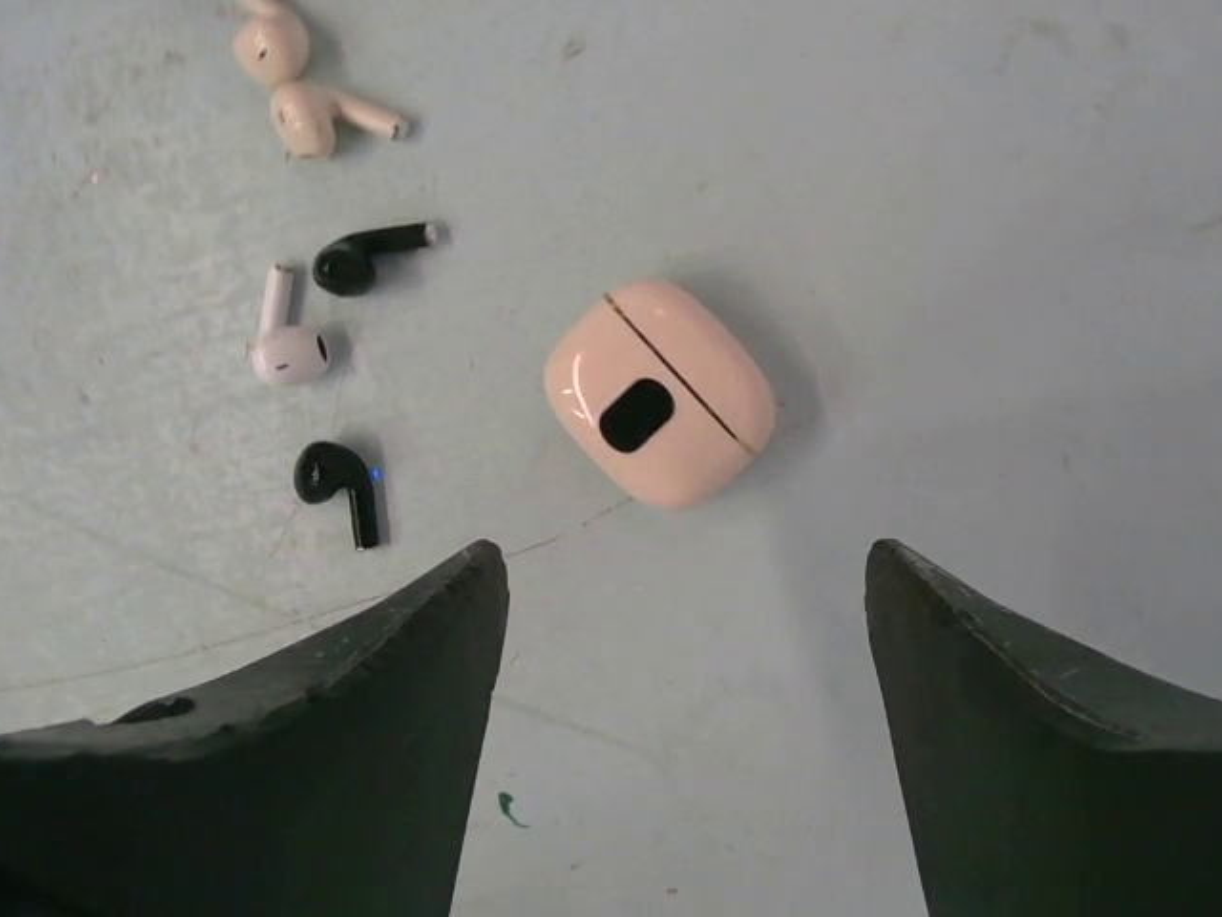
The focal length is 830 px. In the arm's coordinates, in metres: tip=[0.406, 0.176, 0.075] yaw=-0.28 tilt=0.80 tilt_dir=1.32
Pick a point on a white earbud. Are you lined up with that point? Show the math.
White earbud: at (293, 352)
Where the gripper would land if it went straight down: (689, 514)
Error right in the image ~ -0.099 m
Error up in the image ~ 0.041 m
Image right, in the arm's axes = (cos(yaw), sin(yaw)) = (cos(-0.28), sin(-0.28)) = (0.961, -0.276)
Image up, in the arm's axes = (-sin(yaw), cos(yaw)) = (0.276, 0.961)
Move = error right * image right + error up * image up = -0.099 * (0.961, -0.276) + 0.041 * (0.276, 0.961) = (-0.084, 0.067) m
Goal = tip + move = (0.406, 0.176) + (-0.084, 0.067) = (0.322, 0.243) m
Length of the move = sqrt((-0.084)**2 + 0.067**2) = 0.107 m
Lined up (within 0.02 m)? 0.107 >= 0.02, so no
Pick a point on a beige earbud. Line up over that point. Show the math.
Beige earbud: at (270, 42)
Where the gripper would land if it went straight down: (689, 514)
Error right in the image ~ -0.101 m
Error up in the image ~ 0.117 m
Image right, in the arm's axes = (cos(yaw), sin(yaw)) = (cos(-0.28), sin(-0.28)) = (0.961, -0.276)
Image up, in the arm's axes = (-sin(yaw), cos(yaw)) = (0.276, 0.961)
Move = error right * image right + error up * image up = -0.101 * (0.961, -0.276) + 0.117 * (0.276, 0.961) = (-0.065, 0.140) m
Goal = tip + move = (0.406, 0.176) + (-0.065, 0.140) = (0.341, 0.316) m
Length of the move = sqrt((-0.065)**2 + 0.140**2) = 0.154 m
Lined up before the move (within 0.02 m)? 0.154 >= 0.02, so no
